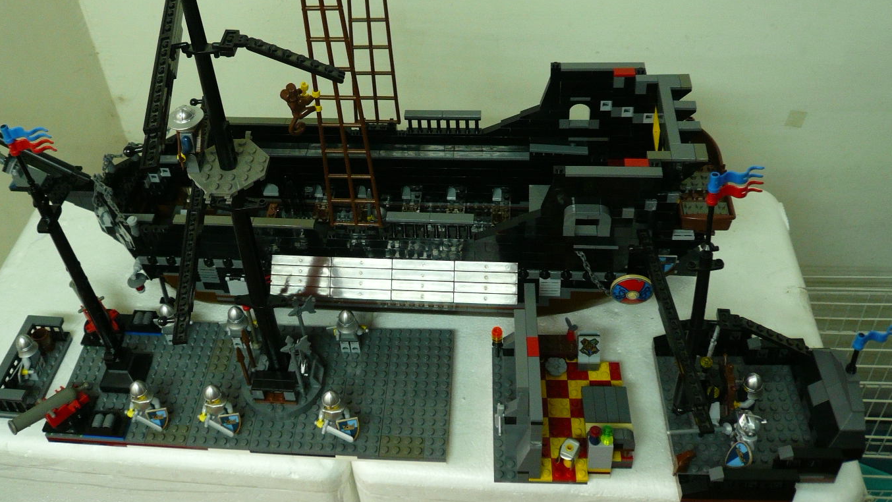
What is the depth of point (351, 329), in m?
0.664
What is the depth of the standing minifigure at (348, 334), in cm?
67.3
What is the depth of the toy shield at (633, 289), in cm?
63.4
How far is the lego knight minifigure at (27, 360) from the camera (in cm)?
67.8
